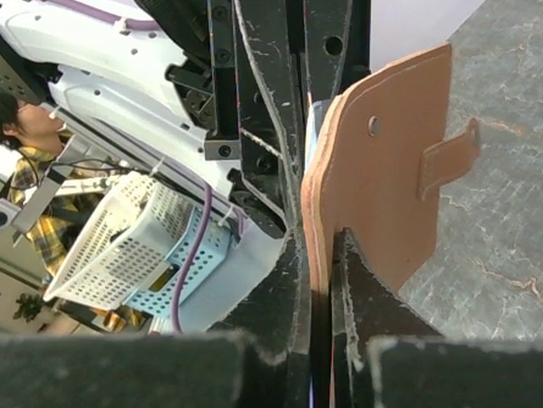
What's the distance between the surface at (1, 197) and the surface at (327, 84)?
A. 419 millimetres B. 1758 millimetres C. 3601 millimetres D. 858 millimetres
D
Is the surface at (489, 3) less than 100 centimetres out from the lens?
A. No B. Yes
B
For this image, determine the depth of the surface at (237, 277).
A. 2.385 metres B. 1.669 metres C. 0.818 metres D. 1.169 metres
C
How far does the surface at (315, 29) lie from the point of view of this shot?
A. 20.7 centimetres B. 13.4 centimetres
A
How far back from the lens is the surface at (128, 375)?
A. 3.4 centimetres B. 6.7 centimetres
A
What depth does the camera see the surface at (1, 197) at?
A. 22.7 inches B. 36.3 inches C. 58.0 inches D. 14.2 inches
B
